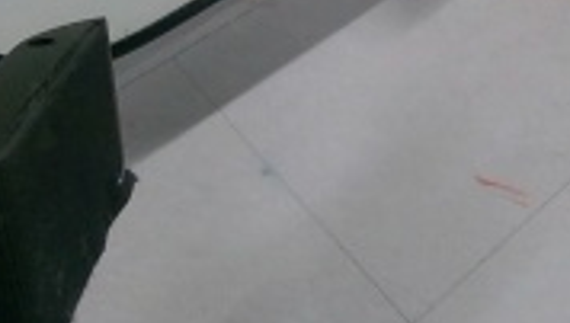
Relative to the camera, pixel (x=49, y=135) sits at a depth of 8 centimetres.
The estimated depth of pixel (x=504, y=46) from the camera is 19 centimetres.
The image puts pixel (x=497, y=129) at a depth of 18 centimetres.
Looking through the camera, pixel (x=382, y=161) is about 17 centimetres away.
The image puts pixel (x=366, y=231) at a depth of 16 centimetres.
